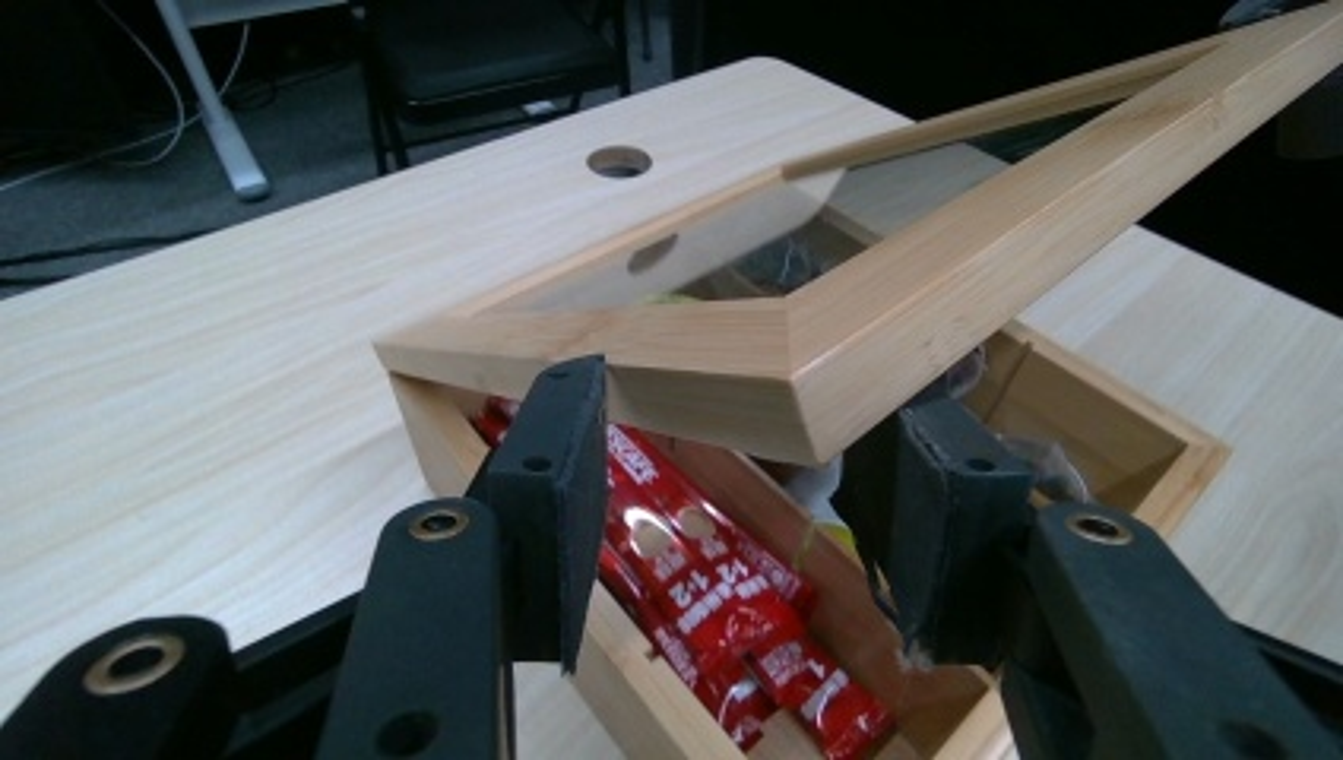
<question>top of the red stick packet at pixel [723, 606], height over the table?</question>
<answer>2 inches</answer>
